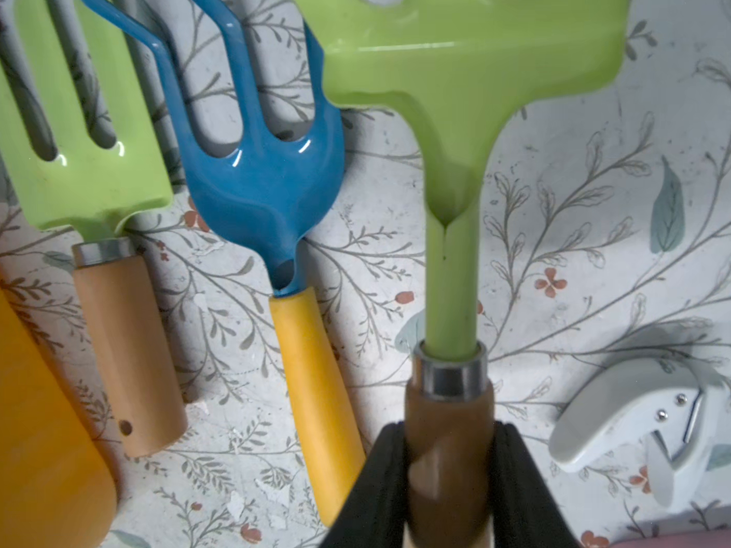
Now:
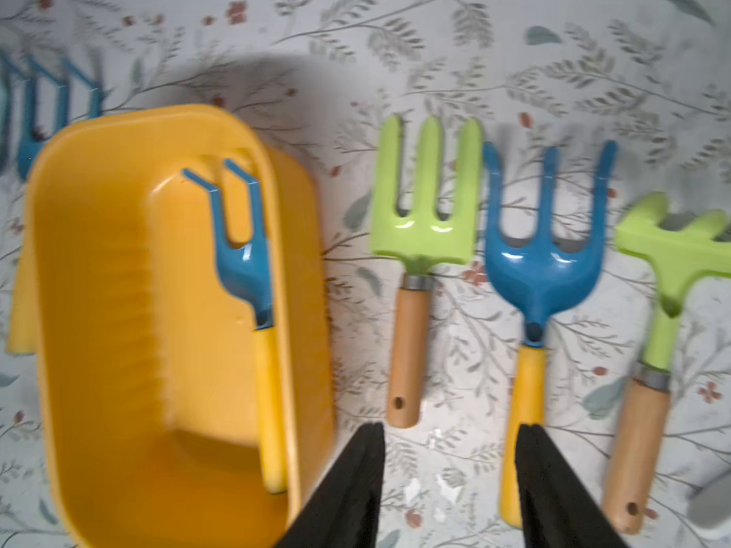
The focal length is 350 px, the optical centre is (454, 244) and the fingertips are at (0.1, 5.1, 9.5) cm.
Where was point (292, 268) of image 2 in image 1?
out of view
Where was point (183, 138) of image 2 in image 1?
out of view
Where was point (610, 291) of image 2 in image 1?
[385, 181]
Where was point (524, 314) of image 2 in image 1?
[262, 252]
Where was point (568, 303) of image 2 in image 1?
[316, 218]
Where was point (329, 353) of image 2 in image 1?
[58, 378]
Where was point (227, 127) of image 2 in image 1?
out of view
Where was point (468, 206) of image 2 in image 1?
[138, 114]
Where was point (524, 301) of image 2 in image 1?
[260, 233]
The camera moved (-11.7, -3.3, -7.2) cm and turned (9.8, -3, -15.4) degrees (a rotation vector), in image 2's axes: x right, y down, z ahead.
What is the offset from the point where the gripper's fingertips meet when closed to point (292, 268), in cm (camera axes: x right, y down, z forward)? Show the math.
Match in image 1: out of view, so can't triangulate
Estimated depth ≈ 20.1 cm
Right of the camera = (x − centre x) × depth / focal length = (292 − 454) × 20.1 / 350 = -9.3 cm
Down from the camera = (y − centre y) × depth / focal length = (268 − 244) × 20.1 / 350 = 1.4 cm
From the fingertips = (right, down, depth) − fingertips = (-9.3, 1.4, 20.1) − (0.1, 5.1, 9.5) = (-9.4, -3.7, 10.6) cm
Is that point where the fingertips would close? no
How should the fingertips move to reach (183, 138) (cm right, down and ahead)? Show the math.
Match in image 1: out of view, so can't triangulate
Estimated depth ≈ 22.6 cm
Right of the camera ≈ -17.5 cm
Down from the camera ≈ -6.4 cm
From the fingertips = (right, down, depth) − fingertips = (-17.5, -6.4, 22.6) − (0.1, 5.1, 9.5) = (-17.6, -11.5, 13.1) cm
Is that point where the fingertips would close? no
